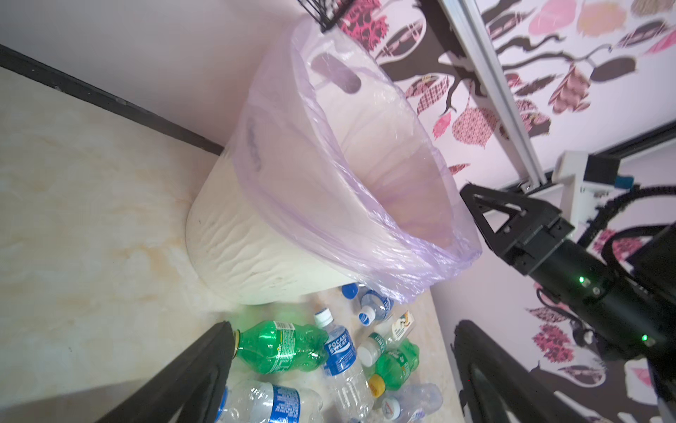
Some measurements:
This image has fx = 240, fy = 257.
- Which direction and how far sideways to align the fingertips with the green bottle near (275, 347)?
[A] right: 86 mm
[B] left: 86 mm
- [B] left: 86 mm
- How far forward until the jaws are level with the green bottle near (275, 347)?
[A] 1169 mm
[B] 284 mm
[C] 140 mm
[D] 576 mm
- [C] 140 mm
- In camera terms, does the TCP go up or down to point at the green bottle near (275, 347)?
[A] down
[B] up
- [A] down
